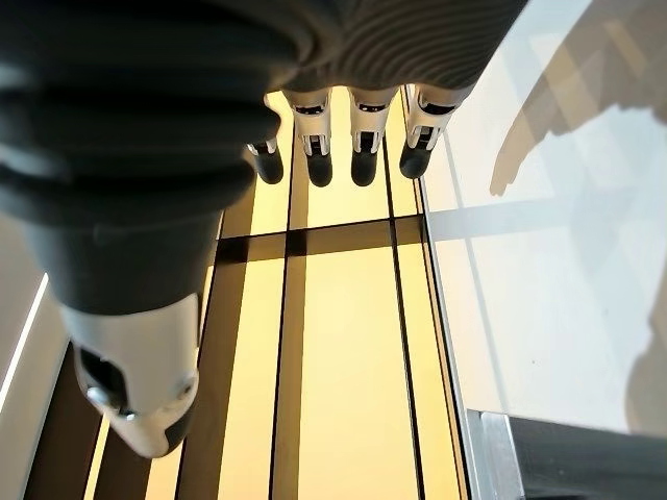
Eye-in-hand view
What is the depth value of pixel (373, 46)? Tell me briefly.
In camera coordinates, pixel (373, 46) has a depth of 7.0 cm.

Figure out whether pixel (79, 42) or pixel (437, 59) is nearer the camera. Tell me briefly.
Between pixel (437, 59) and pixel (79, 42), the one closer to the camera is pixel (79, 42).

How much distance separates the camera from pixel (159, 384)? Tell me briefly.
The camera sees pixel (159, 384) at a depth of 7.2 cm.

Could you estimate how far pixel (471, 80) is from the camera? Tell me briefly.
From the lens, pixel (471, 80) is about 8.4 cm away.

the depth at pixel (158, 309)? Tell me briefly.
Seen from the camera, pixel (158, 309) lies at a depth of 6.5 cm.

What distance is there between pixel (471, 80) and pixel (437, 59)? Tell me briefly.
In the real scene, pixel (471, 80) and pixel (437, 59) are separated by 1.4 cm, point to point.

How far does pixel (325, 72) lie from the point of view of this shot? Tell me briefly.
The camera sees pixel (325, 72) at a depth of 7.8 cm.

